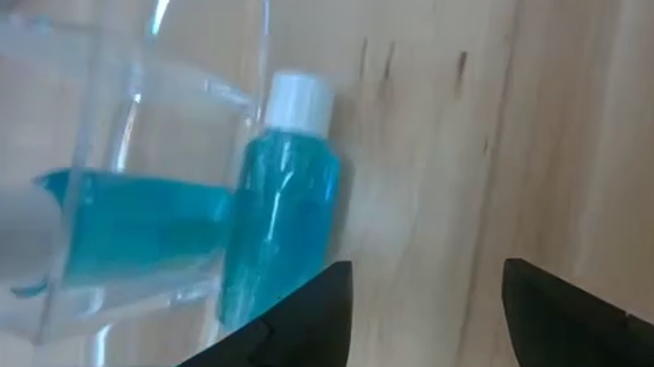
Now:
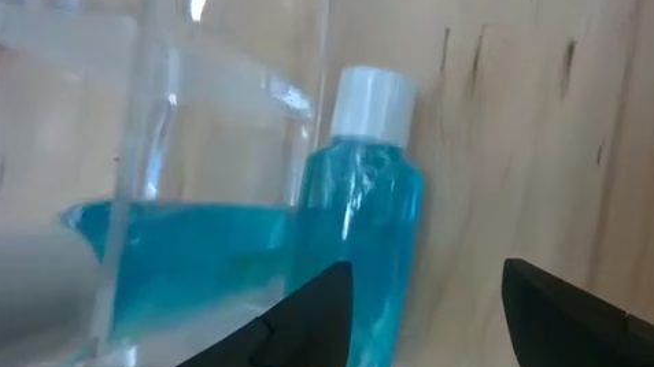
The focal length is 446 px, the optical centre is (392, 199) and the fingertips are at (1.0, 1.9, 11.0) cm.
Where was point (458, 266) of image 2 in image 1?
[371, 237]
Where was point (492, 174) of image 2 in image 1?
[399, 162]
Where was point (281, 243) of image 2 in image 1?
[224, 216]
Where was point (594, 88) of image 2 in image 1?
[481, 91]
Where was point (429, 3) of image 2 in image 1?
[350, 19]
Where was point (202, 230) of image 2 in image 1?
[149, 195]
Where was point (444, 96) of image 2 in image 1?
[362, 96]
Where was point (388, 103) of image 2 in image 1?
[311, 102]
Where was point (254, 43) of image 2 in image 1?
[204, 51]
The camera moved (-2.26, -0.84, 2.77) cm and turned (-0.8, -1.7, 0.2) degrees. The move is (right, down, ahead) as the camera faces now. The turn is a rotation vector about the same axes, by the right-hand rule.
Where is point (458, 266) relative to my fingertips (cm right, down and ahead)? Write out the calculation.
Same point in image 1: (371, 237)
Lens distortion: small
With the camera's turn undone = (371, 237) rotated by (0.8, 1.7, -0.2) degrees = (384, 231)
Shift in x = 384 − 458 = -74 px
Pixels from centre = 384 − 392 = -8 px
Depth = (focal length × move right − pixels from centre × move ahead) ÷ shift = (446 × (-2.26) − (-8) × 2.77) ÷ (-74) = (-1007.96 − (-22.16)) ÷ (-74) = -985.8 ÷ (-74) = 13.3 cm
Right of the camera = (x − centre x) × depth ÷ focal length = (458 − 392) × 13.3 ÷ 446 = 2.0 cm
Down from the camera = (y − centre y) × depth ÷ focal length = (266 − 199) × 13.3 ÷ 446 = 2.0 cm
Offset = (right, down, depth) − fingertips = (2.0, 2.0, 13.3) − (1.0, 1.9, 11.0) = (1.0, 0.1, 2.3) cm
Is that point where the fingertips would close? no
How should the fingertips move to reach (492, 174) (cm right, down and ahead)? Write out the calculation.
Same point in image 1: (399, 162)
Lens distortion: small
With the camera's turn undone = (399, 162) rotated by (0.8, 1.7, -0.2) degrees = (412, 156)
Shift in x = 412 − 492 = -80 px
Pixels from centre = 412 − 392 = 20 px
Depth = (focal length × move right − pixels from centre × move ahead) ÷ shift = (446 × (-2.26) − 20 × 2.77) ÷ (-80) = (-1007.96 − 55.4) ÷ (-80) = -1063.36 ÷ (-80) = 13.3 cm
Right of the camera = (x − centre x) × depth ÷ focal length = (492 − 392) × 13.3 ÷ 446 = 3.0 cm
Down from the camera = (y − centre y) × depth ÷ focal length = (174 − 199) × 13.3 ÷ 446 = -0.7 cm
Offset = (right, down, depth) − fingertips = (3.0, -0.7, 13.3) − (1.0, 1.9, 11.0) = (2.0, -2.6, 2.3) cm
Is that point where the fingertips would close? no
